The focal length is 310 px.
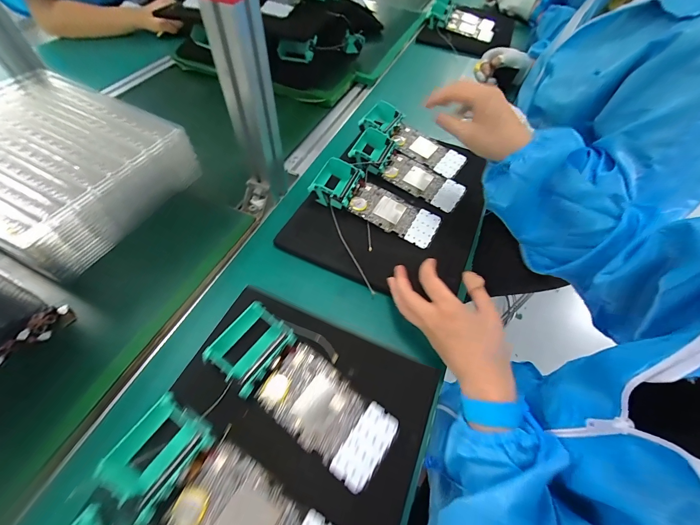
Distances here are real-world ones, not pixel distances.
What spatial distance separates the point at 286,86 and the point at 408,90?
60.6 centimetres

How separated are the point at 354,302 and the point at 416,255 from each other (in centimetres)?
10.8

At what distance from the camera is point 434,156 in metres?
0.539

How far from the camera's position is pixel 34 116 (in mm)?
419

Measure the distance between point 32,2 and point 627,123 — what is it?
124.9 centimetres

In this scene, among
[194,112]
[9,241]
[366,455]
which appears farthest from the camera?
[194,112]

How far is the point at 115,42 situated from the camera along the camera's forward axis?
807 millimetres

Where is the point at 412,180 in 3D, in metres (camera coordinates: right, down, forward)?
(0.100, -0.131, 0.497)

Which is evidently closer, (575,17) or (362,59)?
(575,17)

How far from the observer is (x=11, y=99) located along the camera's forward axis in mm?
435

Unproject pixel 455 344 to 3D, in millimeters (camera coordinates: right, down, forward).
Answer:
(102, 78, 299)

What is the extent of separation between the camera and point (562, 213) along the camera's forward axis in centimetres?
34.4

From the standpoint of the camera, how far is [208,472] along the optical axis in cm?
26.0

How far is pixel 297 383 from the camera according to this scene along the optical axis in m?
0.311

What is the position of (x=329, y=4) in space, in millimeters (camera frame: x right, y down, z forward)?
(-46, -592, 712)

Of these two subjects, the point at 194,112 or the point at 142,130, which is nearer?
the point at 142,130

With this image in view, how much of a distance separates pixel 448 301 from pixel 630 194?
1.354ft

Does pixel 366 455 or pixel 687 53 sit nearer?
pixel 366 455

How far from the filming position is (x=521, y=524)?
0.224m

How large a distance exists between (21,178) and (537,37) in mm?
1394

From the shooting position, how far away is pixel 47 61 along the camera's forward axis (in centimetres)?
78.9

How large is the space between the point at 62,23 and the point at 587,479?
1.278 m

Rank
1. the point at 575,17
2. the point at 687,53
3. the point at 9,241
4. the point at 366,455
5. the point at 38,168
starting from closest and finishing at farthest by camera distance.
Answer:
the point at 366,455 → the point at 9,241 → the point at 38,168 → the point at 687,53 → the point at 575,17
